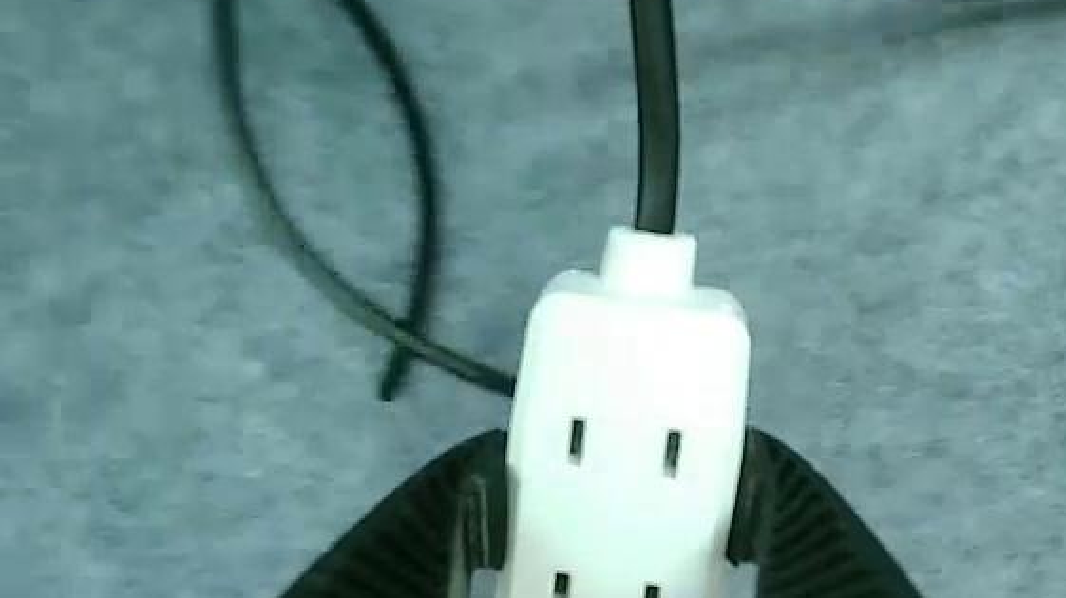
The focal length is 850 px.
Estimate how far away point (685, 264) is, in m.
0.111
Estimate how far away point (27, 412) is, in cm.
17.4
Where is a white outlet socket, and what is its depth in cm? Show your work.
Pixel: (626, 401)
Endpoints: (510, 426), (742, 459)
Apparent span = √((742 - 510)² + (459 - 426)²) = 234 px
Actual span ≈ 3.1 cm
Depth = focal length × actual span / apparent span = 850 × 3.1 / 234 = 11.3 cm
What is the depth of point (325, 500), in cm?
18.3
